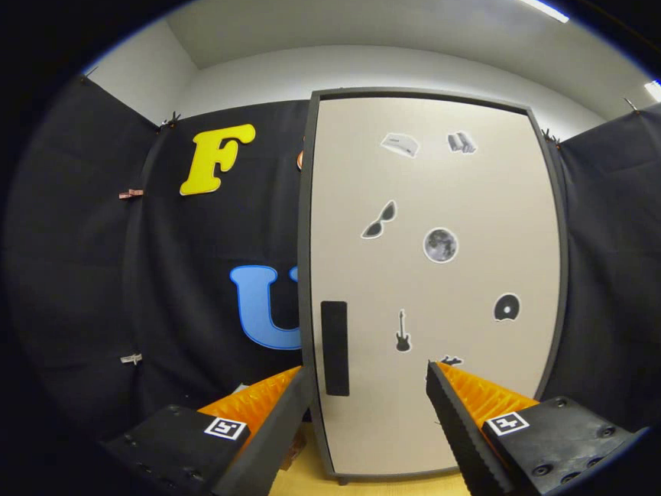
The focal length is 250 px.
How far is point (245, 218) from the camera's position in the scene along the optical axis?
2.660 ft

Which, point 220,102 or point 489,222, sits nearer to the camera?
point 489,222

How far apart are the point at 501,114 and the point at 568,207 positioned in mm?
959

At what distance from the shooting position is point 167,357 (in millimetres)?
739

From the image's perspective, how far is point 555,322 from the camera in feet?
0.774

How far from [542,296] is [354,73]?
1333 mm

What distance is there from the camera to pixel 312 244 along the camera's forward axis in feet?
1.005

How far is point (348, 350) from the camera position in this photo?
289 millimetres

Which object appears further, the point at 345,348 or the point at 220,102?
the point at 220,102

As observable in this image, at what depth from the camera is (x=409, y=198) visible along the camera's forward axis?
11.37 inches

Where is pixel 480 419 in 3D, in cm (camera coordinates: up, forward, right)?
(-8.3, 6.6, 5.9)

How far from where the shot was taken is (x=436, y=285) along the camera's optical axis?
0.908 feet

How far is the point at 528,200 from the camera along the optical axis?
0.256 metres

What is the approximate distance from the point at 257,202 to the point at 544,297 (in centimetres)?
82.1

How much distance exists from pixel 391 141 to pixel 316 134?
104mm

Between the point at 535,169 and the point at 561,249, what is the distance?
0.460 ft

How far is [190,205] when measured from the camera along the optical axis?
83.5cm

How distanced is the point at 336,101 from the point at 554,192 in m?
0.360

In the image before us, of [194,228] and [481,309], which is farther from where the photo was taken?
[194,228]

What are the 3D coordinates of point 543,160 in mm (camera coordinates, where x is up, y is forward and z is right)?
(160, 251, 308)

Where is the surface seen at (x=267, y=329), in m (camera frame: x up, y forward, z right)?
(-0.300, 0.771, -0.215)
